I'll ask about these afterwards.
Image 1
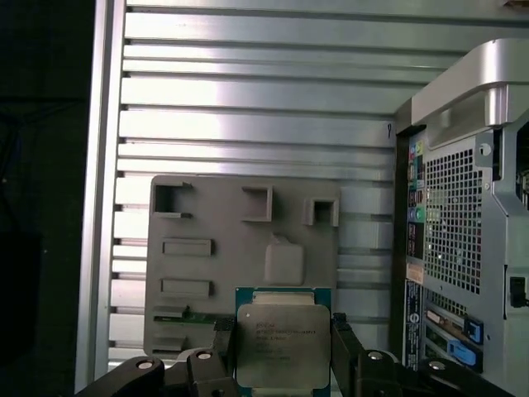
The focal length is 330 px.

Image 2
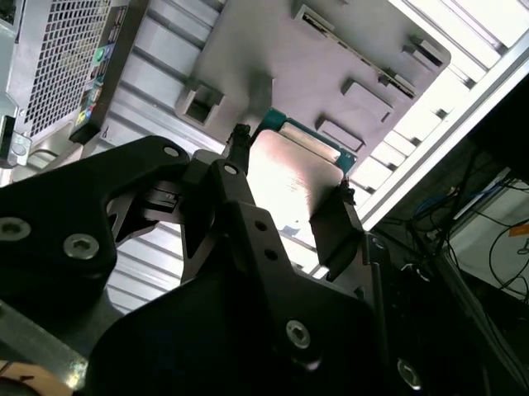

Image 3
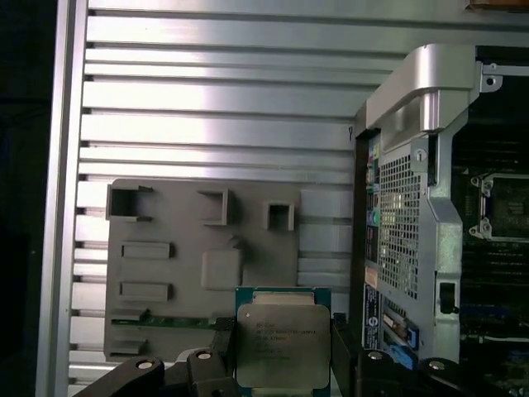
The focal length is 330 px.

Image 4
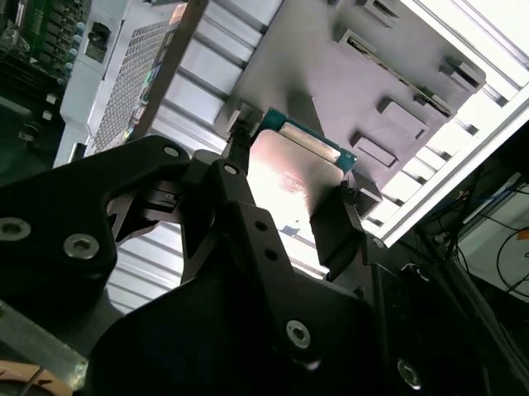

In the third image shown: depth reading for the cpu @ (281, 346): 14.9 cm.
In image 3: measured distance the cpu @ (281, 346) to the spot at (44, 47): 149.5 cm.
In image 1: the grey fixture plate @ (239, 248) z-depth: 37.6 cm.
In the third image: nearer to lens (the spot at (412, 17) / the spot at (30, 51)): The spot at (412, 17).
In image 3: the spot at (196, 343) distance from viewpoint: 37.3 cm.
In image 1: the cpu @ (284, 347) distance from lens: 14.9 cm.
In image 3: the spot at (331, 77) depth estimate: 38.9 cm.
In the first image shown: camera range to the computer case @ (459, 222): 26.8 cm.
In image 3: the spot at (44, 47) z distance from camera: 121.6 cm.
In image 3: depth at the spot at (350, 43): 39.0 cm.
